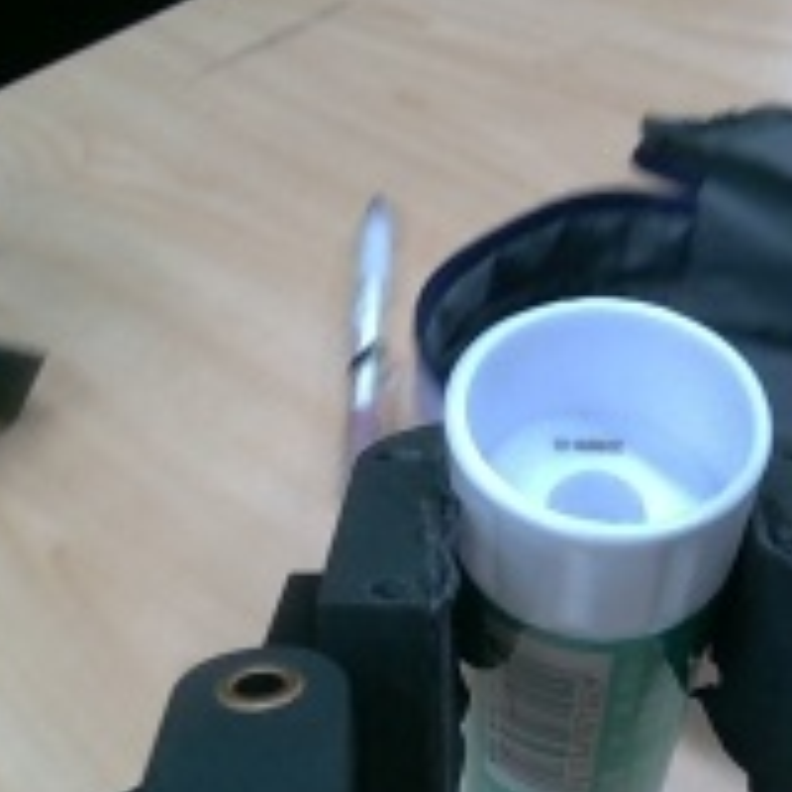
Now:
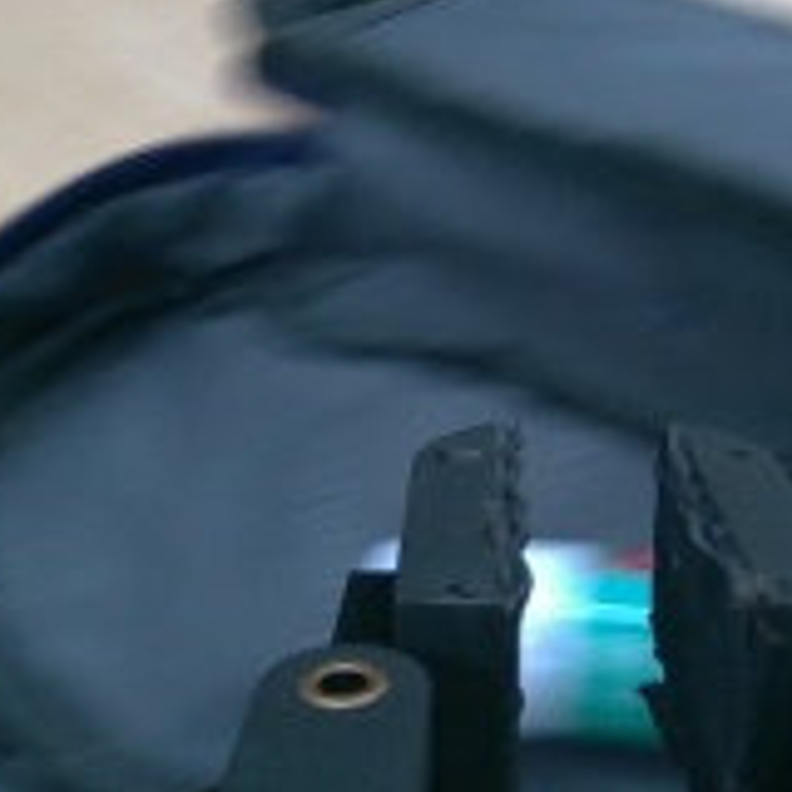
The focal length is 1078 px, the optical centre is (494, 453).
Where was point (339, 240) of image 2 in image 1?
[693, 262]
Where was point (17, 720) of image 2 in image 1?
hidden
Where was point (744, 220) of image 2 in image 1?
out of view
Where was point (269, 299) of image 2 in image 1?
[644, 294]
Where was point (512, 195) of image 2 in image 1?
out of view
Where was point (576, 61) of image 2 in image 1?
out of view
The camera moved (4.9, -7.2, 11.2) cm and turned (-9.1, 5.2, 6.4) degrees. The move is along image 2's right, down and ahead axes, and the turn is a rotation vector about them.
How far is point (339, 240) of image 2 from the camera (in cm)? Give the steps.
Same point in image 1: (693, 262)
Lens distortion: small
With the camera's turn undone = (693, 262) rotated by (9.1, -5.2, -6.4) degrees = (567, 66)
Shift in x = 567 − 339 = 228 px
Pixels from centre = 567 − 494 = 73 px
Depth = (focal length × move right − pixels from centre × move ahead) ÷ shift = (1078 × 4.9 − 73 × 11.2) ÷ 228 = (5282.2 − 817.6) ÷ 228 = 4464.6 ÷ 228 = 19.6 cm
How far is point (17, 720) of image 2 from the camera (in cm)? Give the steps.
Same point in image 1: hidden, so can't triangulate
Depth by eye ≈ 14.4 cm
